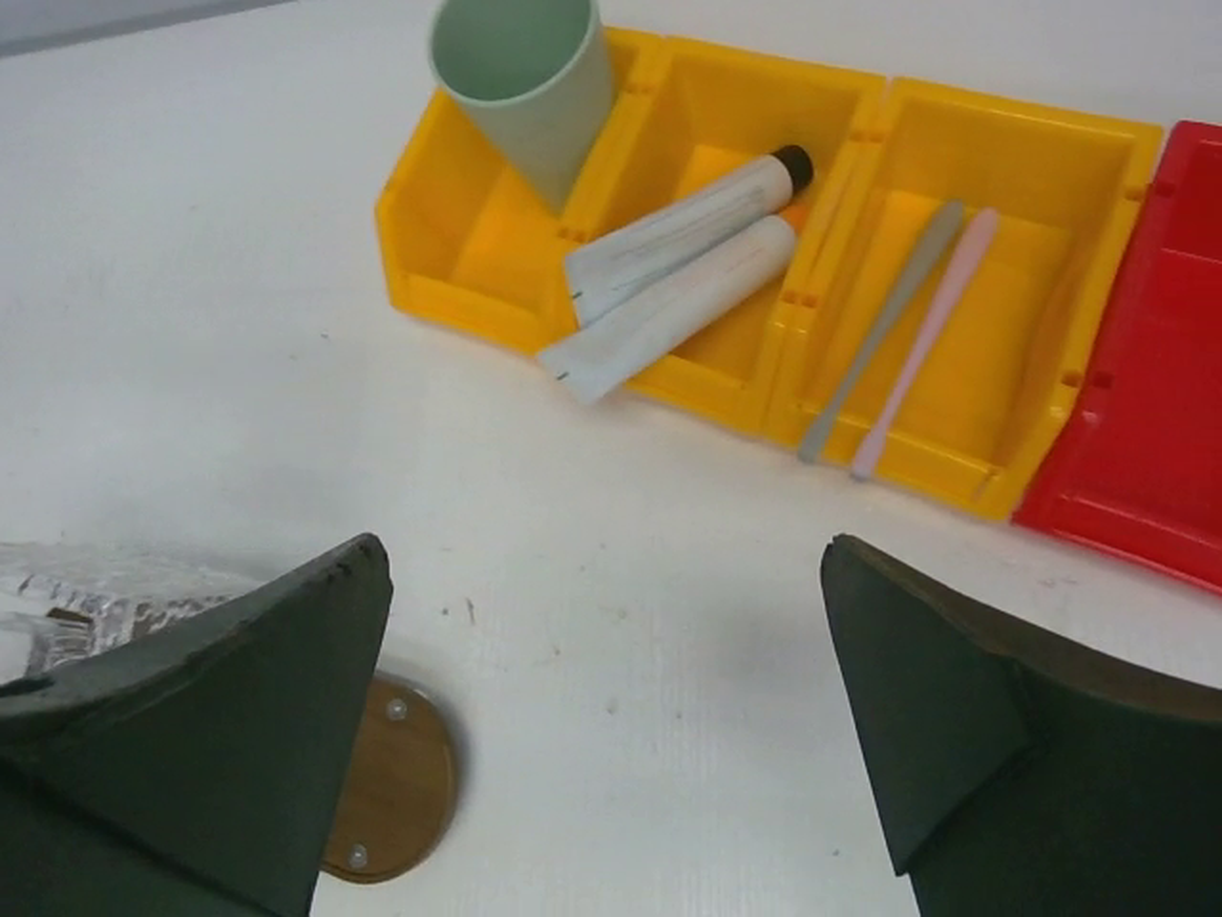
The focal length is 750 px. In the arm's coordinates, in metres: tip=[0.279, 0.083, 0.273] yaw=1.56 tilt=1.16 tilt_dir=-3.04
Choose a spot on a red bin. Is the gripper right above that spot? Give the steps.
Red bin: pixel (1146, 383)
Where the gripper would land: (730, 621)
Error right in the picture: about 0.210 m
Error up in the picture: about 0.111 m
Picture right, in the arm's axes = (cos(yaw), sin(yaw)) = (cos(1.56), sin(1.56)) = (0.011, 1.000)
Picture up, in the arm's axes = (-sin(yaw), cos(yaw)) = (-1.000, 0.011)
Move = error right * picture right + error up * picture up = 0.210 * (0.011, 1.000) + 0.111 * (-1.000, 0.011) = (-0.109, 0.211) m
Goal = tip + move = (0.279, 0.083) + (-0.109, 0.211) = (0.170, 0.294) m
Length of the move = sqrt((-0.109)^2 + 0.211^2) = 0.237 m
Lined up (within 0.02 m)? 0.237 >= 0.02, so no
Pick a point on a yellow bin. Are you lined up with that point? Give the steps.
Yellow bin: pixel (430, 251)
Where the gripper would land: (730, 621)
Error right in the picture: about -0.169 m
Error up in the picture: about 0.220 m
Picture right, in the arm's axes = (cos(yaw), sin(yaw)) = (cos(1.56), sin(1.56)) = (0.011, 1.000)
Picture up, in the arm's axes = (-sin(yaw), cos(yaw)) = (-1.000, 0.011)
Move = error right * picture right + error up * picture up = -0.169 * (0.011, 1.000) + 0.220 * (-1.000, 0.011) = (-0.222, -0.167) m
Goal = tip + move = (0.279, 0.083) + (-0.222, -0.167) = (0.057, -0.084) m
Length of the move = sqrt((-0.222)^2 + (-0.167)^2) = 0.278 m
Lined up (within 0.02 m)? 0.278 >= 0.02, so no
